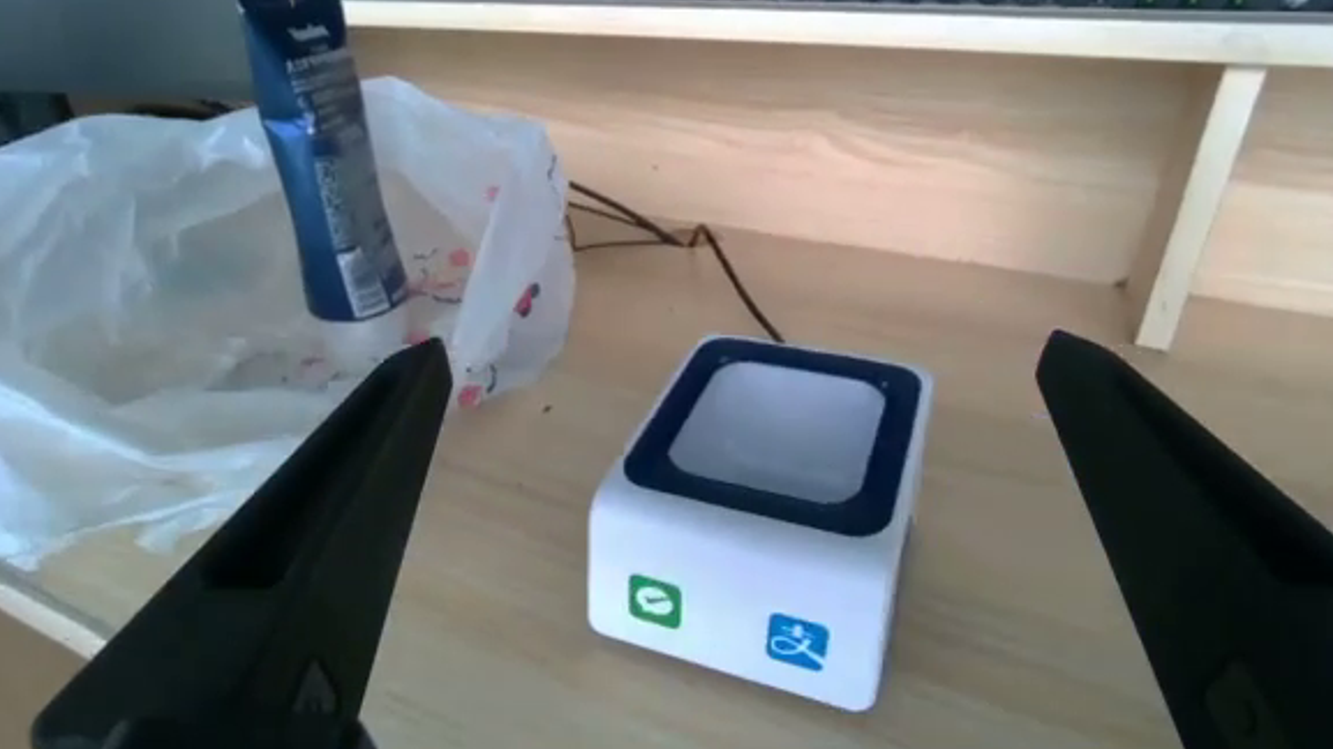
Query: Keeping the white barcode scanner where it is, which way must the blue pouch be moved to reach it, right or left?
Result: Right.
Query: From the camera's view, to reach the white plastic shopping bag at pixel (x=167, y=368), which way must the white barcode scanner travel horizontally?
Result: Left.
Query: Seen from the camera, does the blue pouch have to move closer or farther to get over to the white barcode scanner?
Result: Closer.
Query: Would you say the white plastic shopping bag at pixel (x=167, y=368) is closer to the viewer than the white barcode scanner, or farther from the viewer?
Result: Farther.
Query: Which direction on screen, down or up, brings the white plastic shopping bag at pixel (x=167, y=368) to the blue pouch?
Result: Up.
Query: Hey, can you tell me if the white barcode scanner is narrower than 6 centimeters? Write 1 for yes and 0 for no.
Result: 0
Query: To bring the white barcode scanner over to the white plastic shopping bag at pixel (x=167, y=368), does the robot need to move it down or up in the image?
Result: Up.
